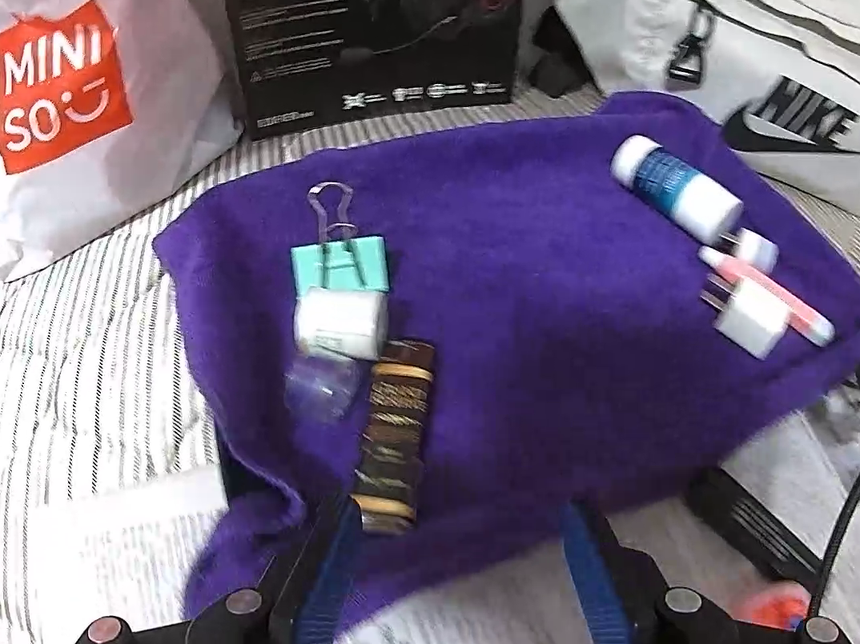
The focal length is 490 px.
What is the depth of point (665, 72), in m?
0.273
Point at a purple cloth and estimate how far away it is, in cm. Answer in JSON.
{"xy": [511, 322], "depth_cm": 22.2}
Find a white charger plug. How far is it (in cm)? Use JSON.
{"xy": [751, 310], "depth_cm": 20.4}
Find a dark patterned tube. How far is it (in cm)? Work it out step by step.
Position in the image: (395, 438)
Opposite edges: (362, 432), (423, 441)
Size in the image = sqrt((423 - 362)^2 + (441 - 432)^2) = 62 px
Physical size: about 2.3 cm
Depth = focal length * physical size / size in the image = 490 * 2.3 / 62 = 18.2 cm
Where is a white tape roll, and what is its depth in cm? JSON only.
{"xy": [343, 322], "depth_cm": 18.7}
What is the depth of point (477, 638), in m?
0.155
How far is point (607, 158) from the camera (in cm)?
28.7
